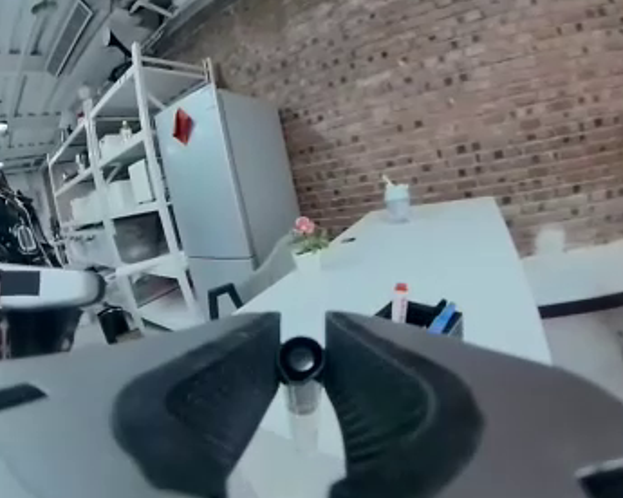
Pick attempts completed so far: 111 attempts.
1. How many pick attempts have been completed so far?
111 attempts
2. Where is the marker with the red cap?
The red-capped marker is in the black box on the white table.
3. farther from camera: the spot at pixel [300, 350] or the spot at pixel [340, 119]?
The spot at pixel [340, 119]
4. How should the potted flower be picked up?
Gently by the pot, keeping it upright
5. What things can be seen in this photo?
Table, markers, black box, potted flower, cup, fridge, shelves, brick wall, gripper
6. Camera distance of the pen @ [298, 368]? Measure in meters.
About 0.12 m
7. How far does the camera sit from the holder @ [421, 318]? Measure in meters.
About 0.30 m
